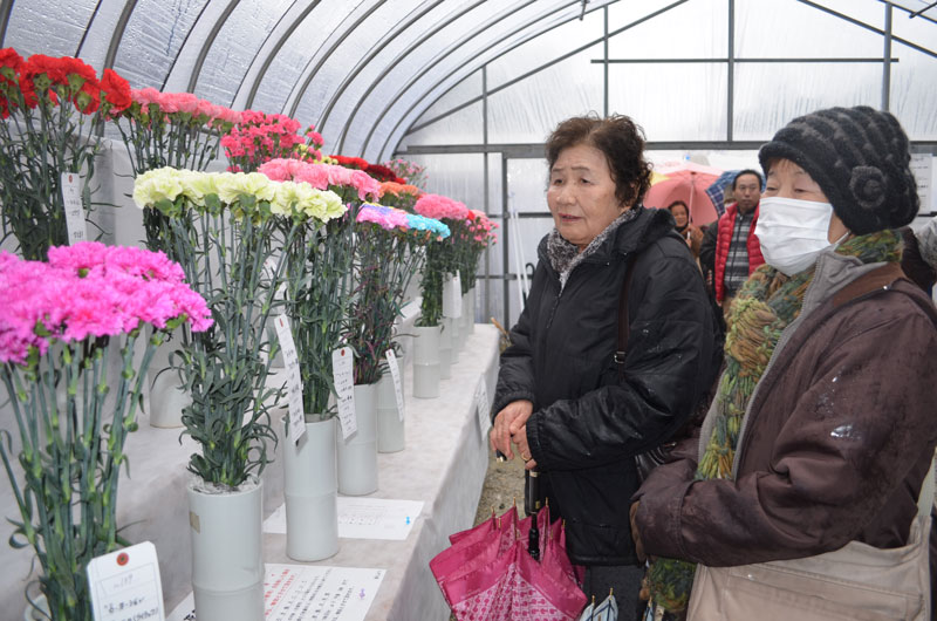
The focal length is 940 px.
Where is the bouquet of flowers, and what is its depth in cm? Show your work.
Pixel: (234, 300)
Endpoints: (227, 488), (237, 173)
Size in the image = √((237 − 227)² + (488 − 173)²) = 315 px
True size ≈ 51.2 cm
Distance = focal length × true size / size in the image = 940 × 51.2 / 315 = 152.8 cm
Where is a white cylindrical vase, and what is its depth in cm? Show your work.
Pixel: (312, 492)
Endpoints: (310, 560), (313, 416)
Size in the image = √((313 − 310)² + (560 − 416)²) = 144 px
True size ≈ 27.9 cm
Distance = focal length × true size / size in the image = 940 × 27.9 / 144 = 182.1 cm
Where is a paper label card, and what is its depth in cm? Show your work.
Pixel: (292, 379)
Endpoints: (284, 315), (299, 439)
Size in the image = √((299 − 284)² + (439 − 315)²) = 125 px
True size ≈ 21.8 cm
Distance = focal length × true size / size in the image = 940 × 21.8 / 125 = 163.9 cm
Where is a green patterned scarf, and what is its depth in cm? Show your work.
Pixel: (741, 377)
Endpoints: (654, 602), (857, 237)
Size in the image = √((857 − 654)² + (602 − 237)²) = 418 px
True size ≈ 76.4 cm
Distance = focal length × true size / size in the image = 940 × 76.4 / 418 = 171.8 cm
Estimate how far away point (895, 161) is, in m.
1.54
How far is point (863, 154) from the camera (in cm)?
154.8
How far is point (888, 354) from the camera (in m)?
1.43
